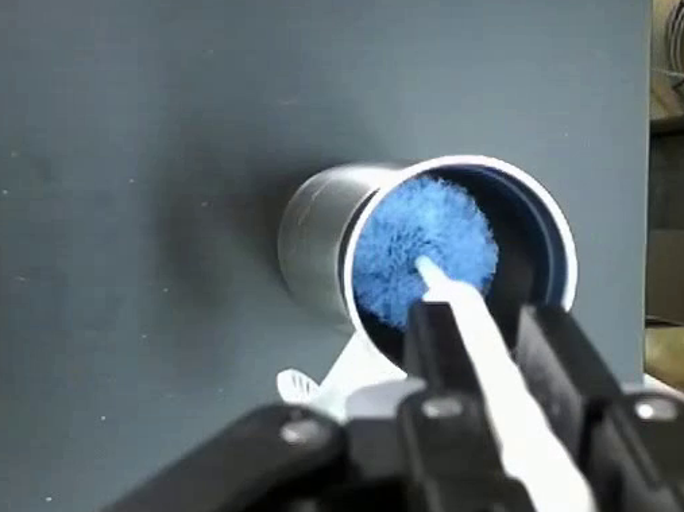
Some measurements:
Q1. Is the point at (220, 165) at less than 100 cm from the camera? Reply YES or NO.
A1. YES

